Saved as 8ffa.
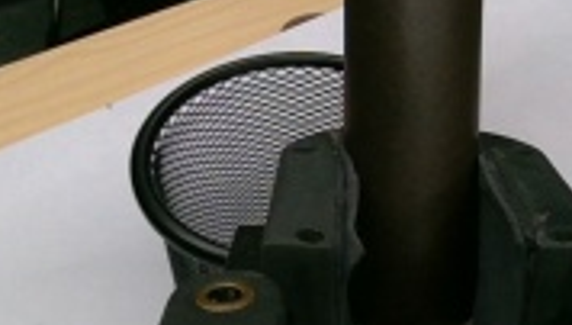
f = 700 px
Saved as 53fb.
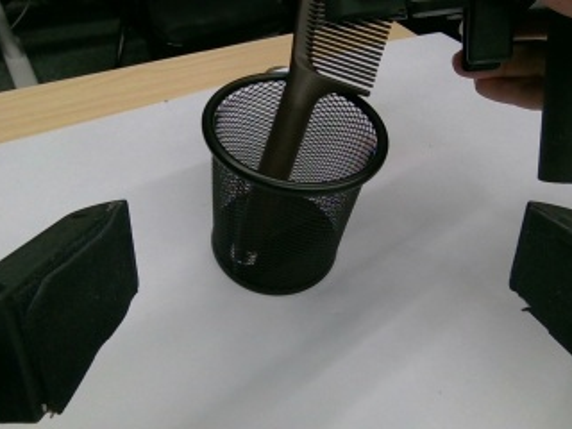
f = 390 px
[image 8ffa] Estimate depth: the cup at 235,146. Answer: 0.239 m
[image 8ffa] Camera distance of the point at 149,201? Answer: 0.185 m
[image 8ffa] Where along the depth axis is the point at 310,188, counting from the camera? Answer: 0.092 m
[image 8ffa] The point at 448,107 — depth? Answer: 0.097 m
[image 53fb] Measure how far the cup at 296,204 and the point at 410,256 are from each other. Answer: 0.130 m
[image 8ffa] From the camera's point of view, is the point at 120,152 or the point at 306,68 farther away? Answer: the point at 120,152
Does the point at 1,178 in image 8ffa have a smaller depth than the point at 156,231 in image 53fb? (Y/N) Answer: N
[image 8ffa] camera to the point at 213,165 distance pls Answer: 0.236 m
